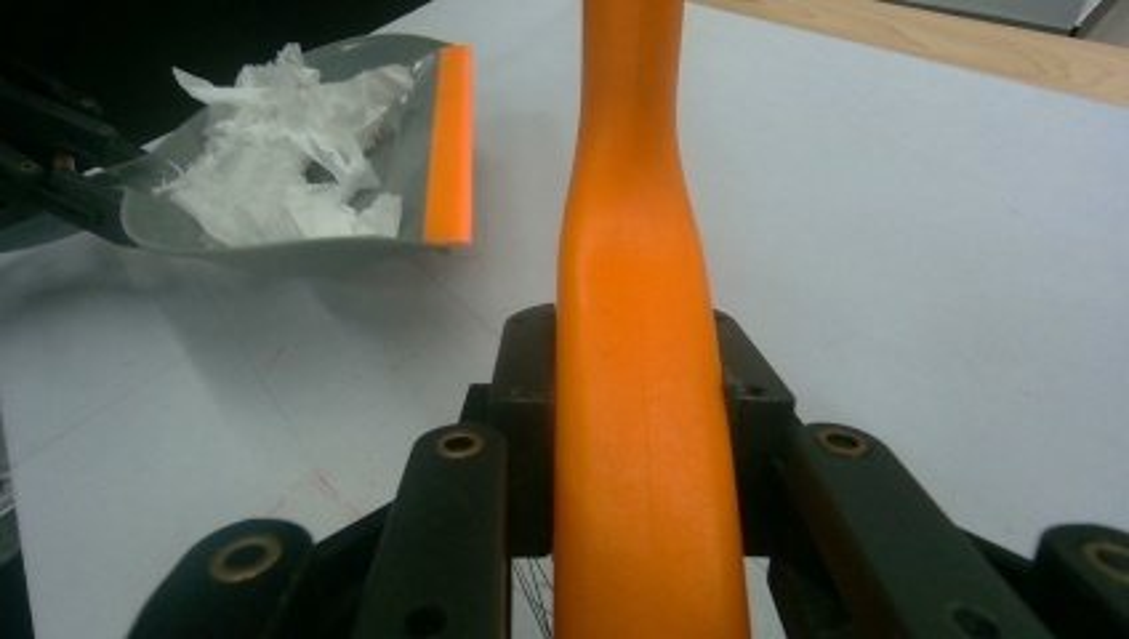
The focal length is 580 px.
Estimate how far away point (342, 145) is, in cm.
25.6
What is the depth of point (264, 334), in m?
0.29
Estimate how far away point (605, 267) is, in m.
0.09
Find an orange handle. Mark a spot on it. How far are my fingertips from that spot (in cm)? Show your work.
Where the fingertips would meet: at (609, 352), depth ~ 11.2 cm
Orange handle: at (648, 525), depth ~ 6.9 cm
Forward = object depth - fingertip depth = 6.9 - 11.2 = -4.3 cm
Right of the fingertips ~ 0.1 cm
Down from the fingertips ~ 1.8 cm
Distance = sqrt(forward**2 + right**2 + down**2) = sqrt((-4.3)**2 + 0.1**2 + 1.8**2) = 4.7 cm
